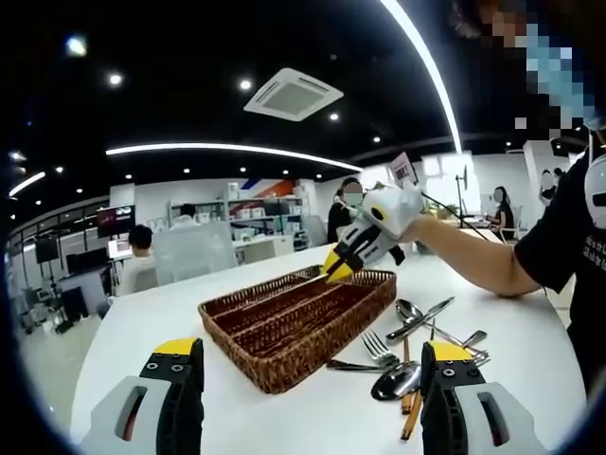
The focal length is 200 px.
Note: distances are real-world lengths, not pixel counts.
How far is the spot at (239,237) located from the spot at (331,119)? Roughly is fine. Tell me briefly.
I'd say 286 centimeters.
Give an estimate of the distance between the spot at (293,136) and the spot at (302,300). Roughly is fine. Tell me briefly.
They're about 371 centimeters apart.
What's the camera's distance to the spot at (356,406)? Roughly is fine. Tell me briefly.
Its depth is about 15 centimeters.
